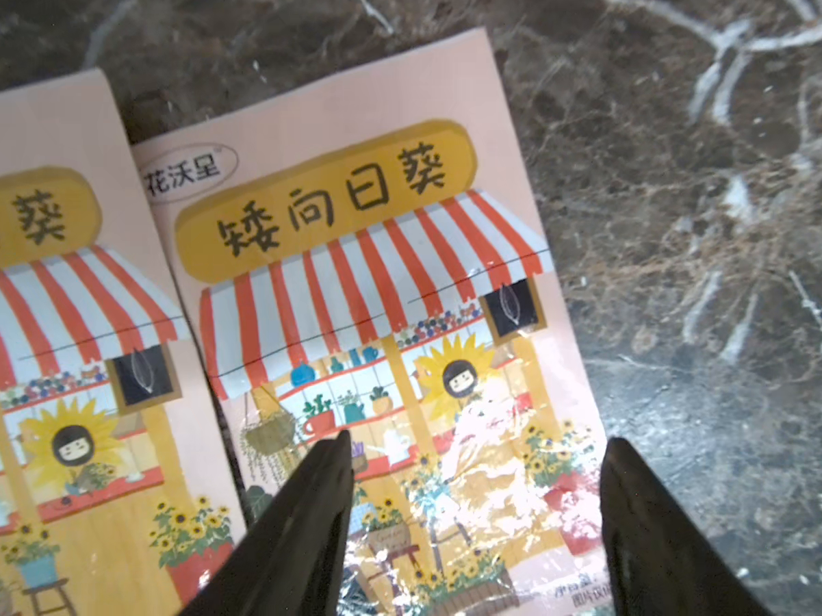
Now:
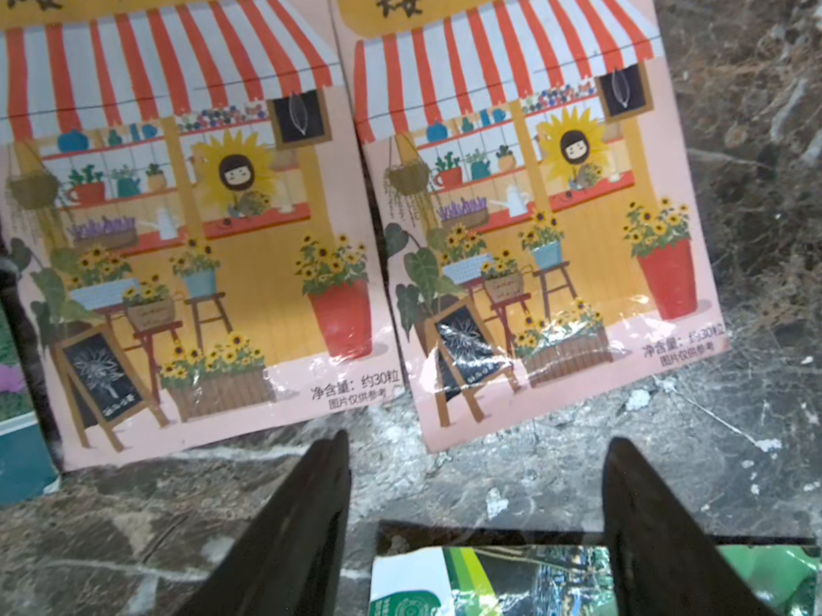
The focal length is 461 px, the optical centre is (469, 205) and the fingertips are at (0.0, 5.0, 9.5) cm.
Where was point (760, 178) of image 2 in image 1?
[675, 384]
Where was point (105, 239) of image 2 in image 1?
out of view
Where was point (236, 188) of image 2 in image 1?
[73, 463]
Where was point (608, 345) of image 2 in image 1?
[513, 588]
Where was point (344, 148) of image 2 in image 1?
[196, 405]
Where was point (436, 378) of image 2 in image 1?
out of view
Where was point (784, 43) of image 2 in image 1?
[691, 236]
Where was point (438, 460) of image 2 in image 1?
out of view
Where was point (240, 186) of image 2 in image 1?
[78, 460]
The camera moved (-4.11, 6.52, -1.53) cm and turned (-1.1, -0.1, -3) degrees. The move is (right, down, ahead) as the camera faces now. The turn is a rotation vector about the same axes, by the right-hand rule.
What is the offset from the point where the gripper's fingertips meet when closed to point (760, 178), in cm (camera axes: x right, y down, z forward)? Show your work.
Match in image 1: (675, 384)
Lens distortion: small
With the camera's turn undone = (675, 384) rotated by (1.1, 0.1, 3) degrees = (665, 384)
Parallax in y = 384 - 178 = 206 px
Pixels from centre = 384 - 205 = 179 px
Depth = (focal length × move down - pixels from centre × move ahead) / parallax = (461 × 6.52 - 179 × (-1.53)) / 206 = (3005.72 - (-273.87)) / 206 = 3279.59 / 206 = 15.9 cm
Right of the camera = (x - centre x) × depth / focal length = (760 - 469) × 15.9 / 461 = 10.0 cm
Down from the camera = (y - centre y) × depth / focal length = (178 - 205) × 15.9 / 461 = -0.9 cm
From the fingertips = (right, down, depth) - fingertips = (10.0, -0.9, 15.9) - (0.0, 5.0, 9.5) = (10.0, -5.9, 6.4) cm
Between the fingers? no
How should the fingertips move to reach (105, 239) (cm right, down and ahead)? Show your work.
Match in image 1: out of view, so can't triangulate
Depth ≈ 14.3 cm
Right of the camera = (x - centre x) × depth / focal length = (105 - 469) × 14.3 / 461 = -11.3 cm
Down from the camera = (y - centre y) × depth / focal length = (239 - 205) × 14.3 / 461 = 1.1 cm
From the fingertips = (right, down, depth) - fingertips = (-11.3, 1.1, 14.3) - (0.0, 5.0, 9.5) = (-11.3, -3.9, 4.8) cm
Between the fingers? no
